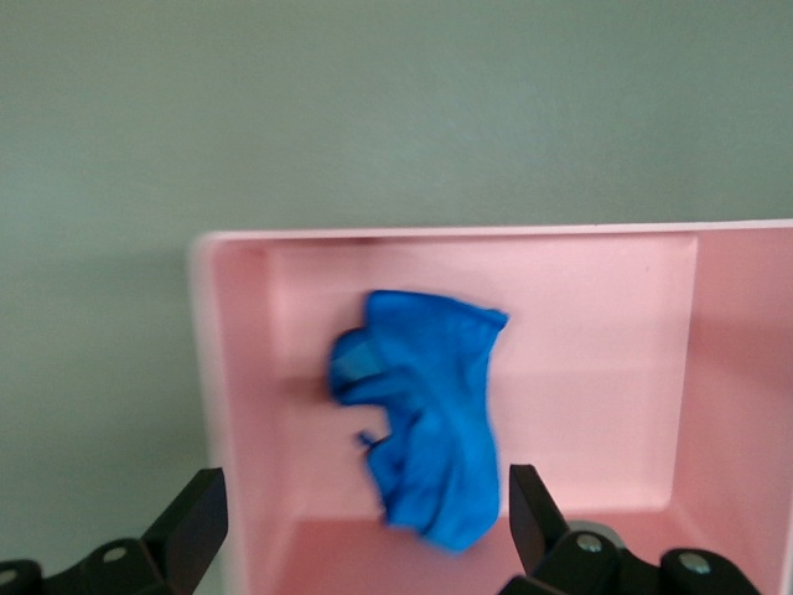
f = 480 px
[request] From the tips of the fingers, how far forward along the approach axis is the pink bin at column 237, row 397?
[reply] 108 mm
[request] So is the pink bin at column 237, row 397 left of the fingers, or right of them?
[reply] left
